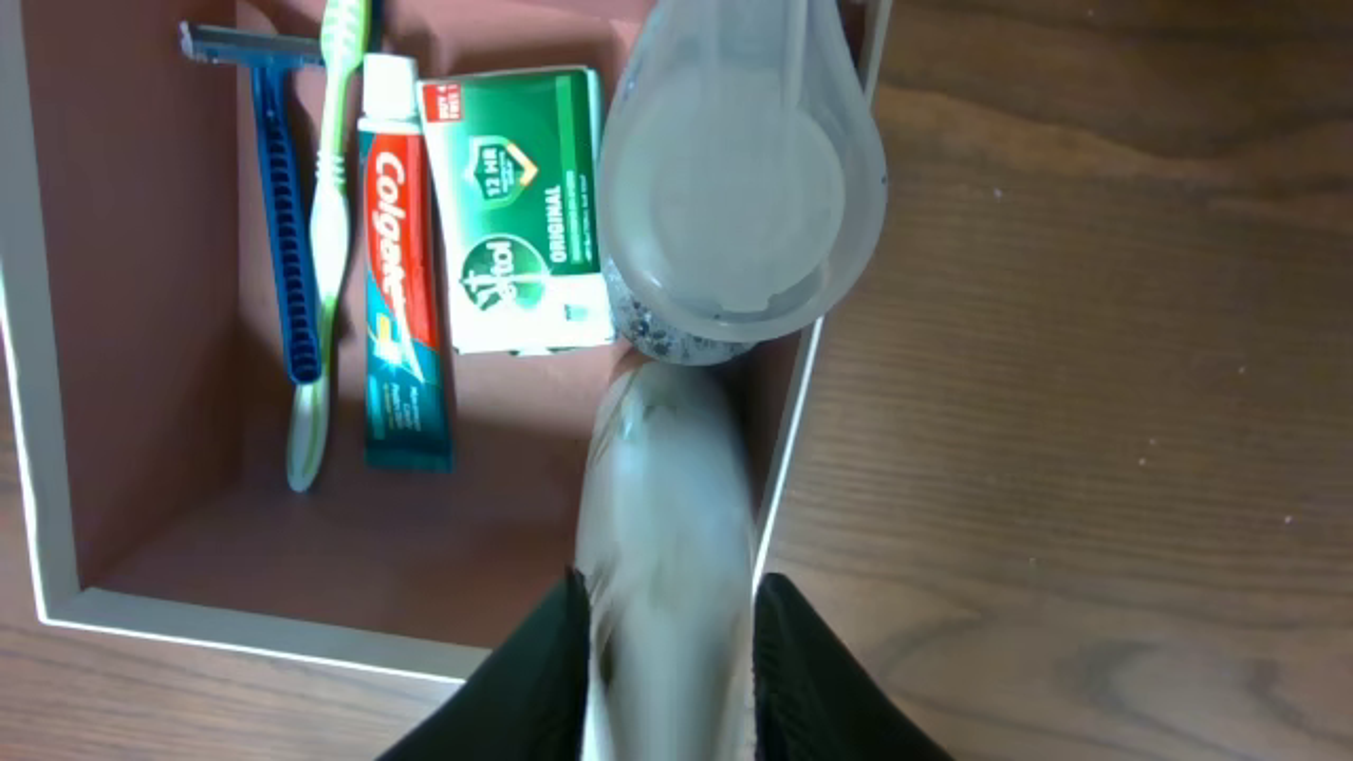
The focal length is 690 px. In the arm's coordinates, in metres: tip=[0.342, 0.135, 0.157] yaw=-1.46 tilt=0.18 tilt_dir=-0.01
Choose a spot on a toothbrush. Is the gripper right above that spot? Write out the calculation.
Toothbrush: at (307, 436)
Spot straight below the gripper: (662, 357)
Error right in the image ≈ -0.133 m
Error up in the image ≈ -0.029 m
Image right, in the arm's axes = (cos(yaw), sin(yaw)) = (cos(-1.46), sin(-1.46)) = (0.111, -0.994)
Image up, in the arm's axes = (-sin(yaw), cos(yaw)) = (0.994, 0.111)
Move = error right * image right + error up * image up = -0.133 * (0.111, -0.994) + (-0.029) * (0.994, 0.111) = (-0.044, 0.129) m
Target = tip + move = (0.342, 0.135) + (-0.044, 0.129) = (0.298, 0.264) m
Length of the move = sqrt((-0.044)^2 + 0.129^2) = 0.136 m
Lined up (within 0.02 m)? 0.136 >= 0.02, so no
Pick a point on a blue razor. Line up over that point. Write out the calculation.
Blue razor: at (275, 53)
Spot straight below the gripper: (662, 357)
Error right in the image ≈ -0.121 m
Error up in the image ≈ 0.101 m
Image right, in the arm's axes = (cos(yaw), sin(yaw)) = (cos(-1.46), sin(-1.46)) = (0.111, -0.994)
Image up, in the arm's axes = (-sin(yaw), cos(yaw)) = (0.994, 0.111)
Move = error right * image right + error up * image up = -0.121 * (0.111, -0.994) + 0.101 * (0.994, 0.111) = (0.087, 0.131) m
Target = tip + move = (0.342, 0.135) + (0.087, 0.131) = (0.429, 0.266) m
Length of the move = sqrt(0.087^2 + 0.131^2) = 0.157 m
Lined up to begin with (within 0.02 m)? 0.157 >= 0.02, so no
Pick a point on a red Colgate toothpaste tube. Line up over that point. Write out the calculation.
Red Colgate toothpaste tube: at (406, 398)
Spot straight below the gripper: (662, 357)
Error right in the image ≈ -0.094 m
Error up in the image ≈ -0.014 m
Image right, in the arm's axes = (cos(yaw), sin(yaw)) = (cos(-1.46), sin(-1.46)) = (0.111, -0.994)
Image up, in the arm's axes = (-sin(yaw), cos(yaw)) = (0.994, 0.111)
Move = error right * image right + error up * image up = -0.094 * (0.111, -0.994) + (-0.014) * (0.994, 0.111) = (-0.024, 0.092) m
Target = tip + move = (0.342, 0.135) + (-0.024, 0.092) = (0.318, 0.227) m
Length of the move = sqrt((-0.024)^2 + 0.092^2) = 0.095 m
Lined up to begin with (within 0.02 m)? 0.095 >= 0.02, so no
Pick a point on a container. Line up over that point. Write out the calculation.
Container: at (383, 571)
Spot straight below the gripper: (662, 357)
Error right in the image ≈ -0.094 m
Error up in the image ≈ -0.064 m
Image right, in the arm's axes = (cos(yaw), sin(yaw)) = (cos(-1.46), sin(-1.46)) = (0.111, -0.994)
Image up, in the arm's axes = (-sin(yaw), cos(yaw)) = (0.994, 0.111)
Move = error right * image right + error up * image up = -0.094 * (0.111, -0.994) + (-0.064) * (0.994, 0.111) = (-0.074, 0.086) m
Target = tip + move = (0.342, 0.135) + (-0.074, 0.086) = (0.268, 0.221) m
Length of the move = sqrt((-0.074)^2 + 0.086^2) = 0.113 m
Lined up to begin with (within 0.02 m)? 0.113 >= 0.02, so no
